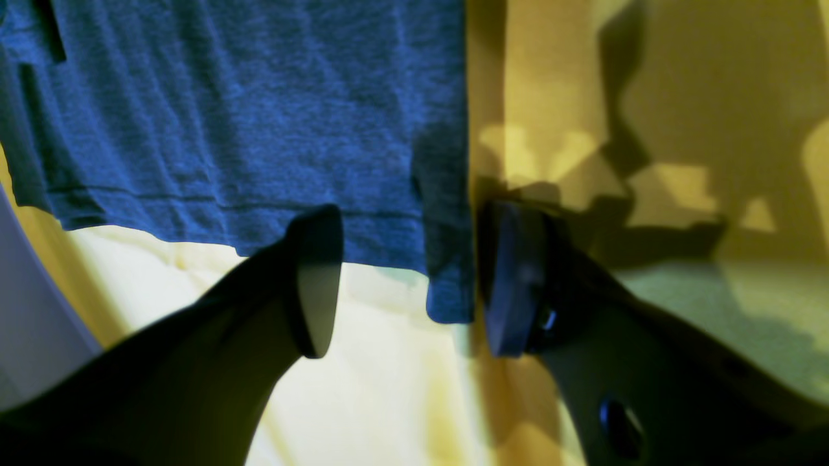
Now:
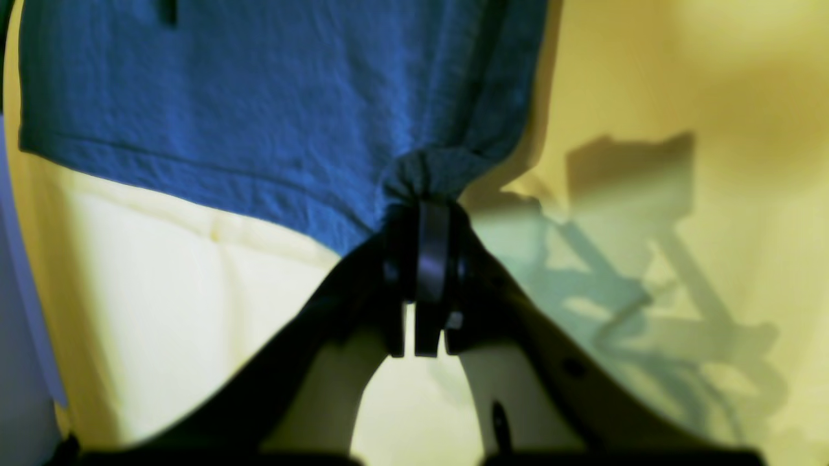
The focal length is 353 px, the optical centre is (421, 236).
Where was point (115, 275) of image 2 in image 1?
[128, 310]
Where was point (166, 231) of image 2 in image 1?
[146, 265]
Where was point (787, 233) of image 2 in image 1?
out of view
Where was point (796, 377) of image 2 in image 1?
out of view
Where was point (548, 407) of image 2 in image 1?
on the gripper
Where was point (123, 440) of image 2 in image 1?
hidden
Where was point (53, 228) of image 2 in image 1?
[65, 271]
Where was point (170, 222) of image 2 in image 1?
[144, 257]
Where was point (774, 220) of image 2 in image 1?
out of view
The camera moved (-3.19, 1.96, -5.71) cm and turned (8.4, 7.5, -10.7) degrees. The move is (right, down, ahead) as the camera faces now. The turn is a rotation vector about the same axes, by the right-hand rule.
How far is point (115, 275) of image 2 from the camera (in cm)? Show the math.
Same point in image 1: (128, 310)
Lens distortion: small
Corrected for the turn = (128, 310) rotated by (-8.4, -7.5, 10.7) degrees = (12, 309)
Parallax in x = 12 - 115 = -103 px
Pixels from centre = 12 - 421 = -409 px
Depth = (focal length * move right - pixels from centre * move ahead) / parallax = (353 * (-3.19) - (-409) * (-5.71)) / (-103) = (-1126.07 - 2335.39) / (-103) = -3461.46 / (-103) = 33.6 cm
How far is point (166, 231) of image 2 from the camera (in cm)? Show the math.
Same point in image 1: (146, 265)
Lens distortion: small
Corrected for the turn = (146, 265) rotated by (-8.4, -7.5, 10.7) degrees = (53, 261)
Parallax in x = 53 - 166 = -113 px
Pixels from centre = 53 - 421 = -368 px
Depth = (focal length * move right - pixels from centre * move ahead) / parallax = (353 * (-3.19) - (-368) * (-5.71)) / (-113) = (-1126.07 - 2101.28) / (-113) = -3227.35 / (-113) = 28.6 cm
